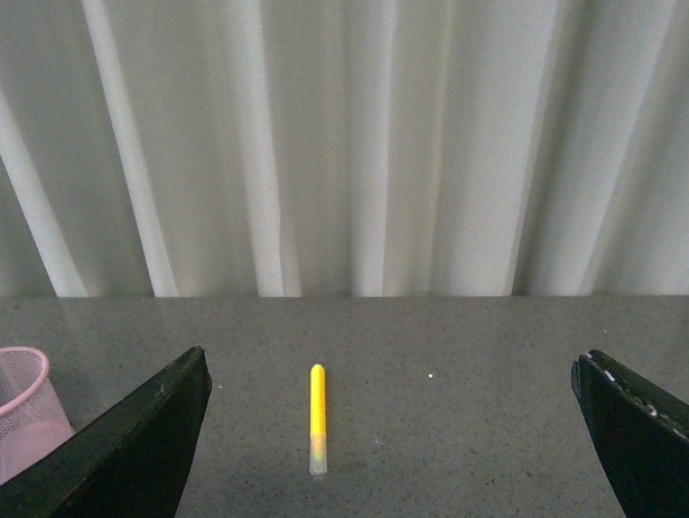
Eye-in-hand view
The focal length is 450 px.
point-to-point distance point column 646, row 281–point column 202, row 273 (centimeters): 67.3
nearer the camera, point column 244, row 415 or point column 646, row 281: point column 244, row 415
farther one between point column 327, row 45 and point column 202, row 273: point column 202, row 273
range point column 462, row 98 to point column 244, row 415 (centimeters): 44.7
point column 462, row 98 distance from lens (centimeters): 55.1
